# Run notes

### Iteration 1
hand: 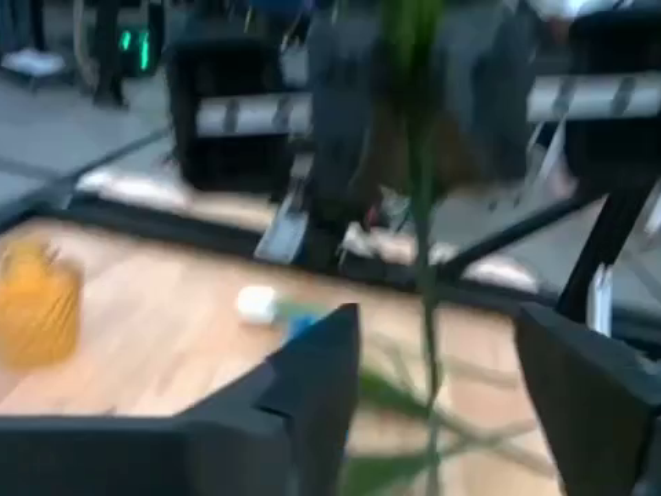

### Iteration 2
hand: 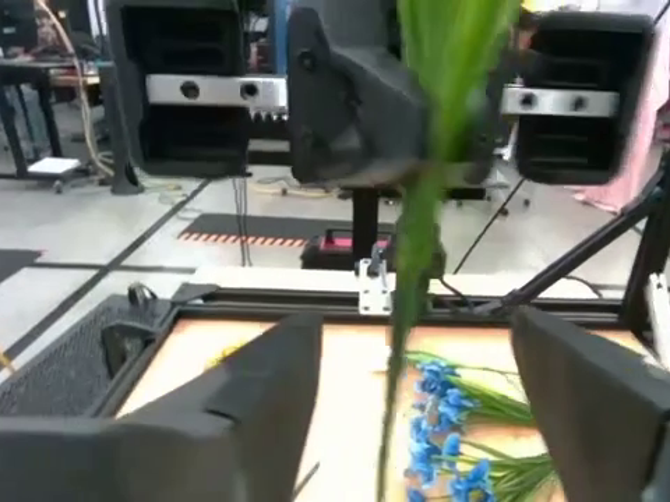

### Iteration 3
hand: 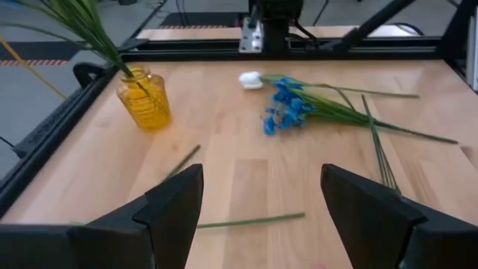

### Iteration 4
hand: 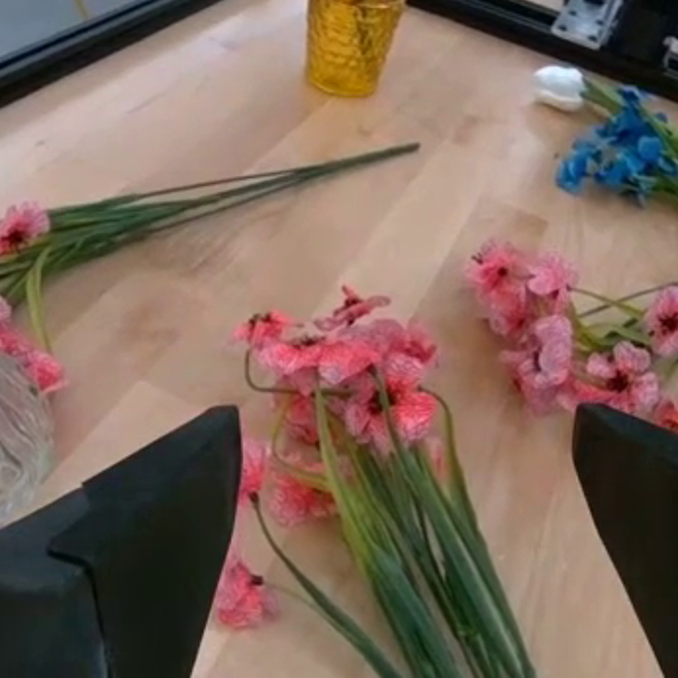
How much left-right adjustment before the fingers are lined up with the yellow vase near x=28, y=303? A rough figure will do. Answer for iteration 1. 30cm to the left.
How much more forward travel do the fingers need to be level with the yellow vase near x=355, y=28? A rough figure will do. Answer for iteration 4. Around 41cm.
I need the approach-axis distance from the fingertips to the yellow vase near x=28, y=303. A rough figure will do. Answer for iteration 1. Around 22cm.
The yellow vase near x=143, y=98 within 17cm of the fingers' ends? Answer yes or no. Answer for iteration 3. No.
